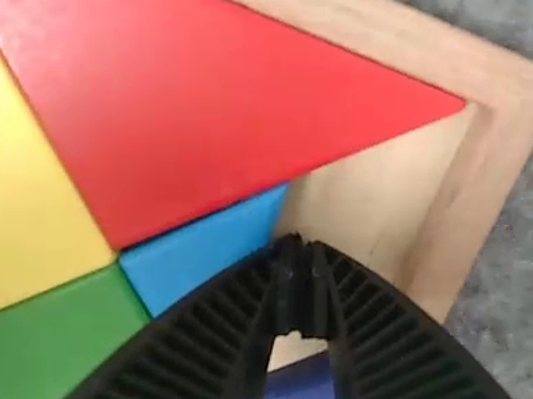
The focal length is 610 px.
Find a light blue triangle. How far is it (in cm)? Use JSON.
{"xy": [202, 247], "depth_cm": 11.1}
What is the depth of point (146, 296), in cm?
11.2
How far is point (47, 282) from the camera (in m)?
0.112
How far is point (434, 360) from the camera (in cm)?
9.3
